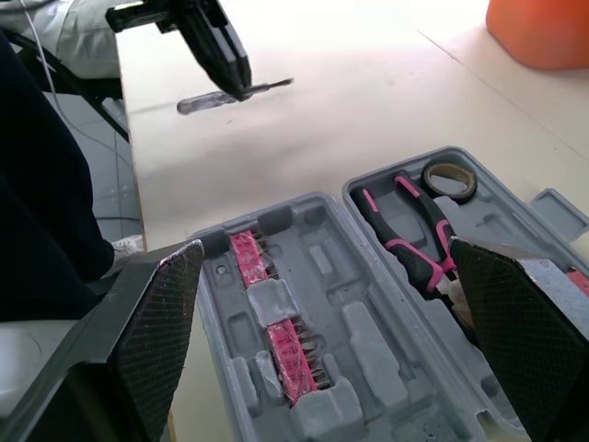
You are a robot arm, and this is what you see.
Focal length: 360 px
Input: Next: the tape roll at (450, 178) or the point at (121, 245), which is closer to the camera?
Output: That's the tape roll at (450, 178).
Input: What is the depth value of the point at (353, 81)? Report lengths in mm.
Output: The point at (353, 81) sits about 424 millimeters away.
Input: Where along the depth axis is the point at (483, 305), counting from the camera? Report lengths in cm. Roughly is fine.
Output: Looks like 8 centimeters.
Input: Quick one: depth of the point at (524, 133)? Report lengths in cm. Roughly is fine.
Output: I'd estimate 35 centimeters.
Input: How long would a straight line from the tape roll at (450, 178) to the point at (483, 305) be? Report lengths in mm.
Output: Just about 249 millimeters.
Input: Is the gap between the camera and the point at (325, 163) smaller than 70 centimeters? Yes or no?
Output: yes
